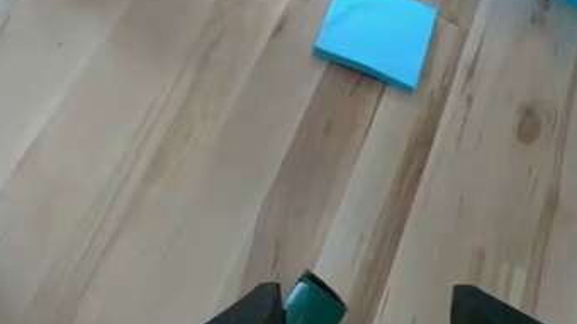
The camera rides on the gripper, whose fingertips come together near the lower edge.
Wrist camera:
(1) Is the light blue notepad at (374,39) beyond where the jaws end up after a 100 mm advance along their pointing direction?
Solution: Yes
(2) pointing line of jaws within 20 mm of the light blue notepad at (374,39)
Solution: No
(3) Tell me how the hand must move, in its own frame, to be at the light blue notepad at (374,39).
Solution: Right by 23 mm / up by 41 mm / forward by 317 mm
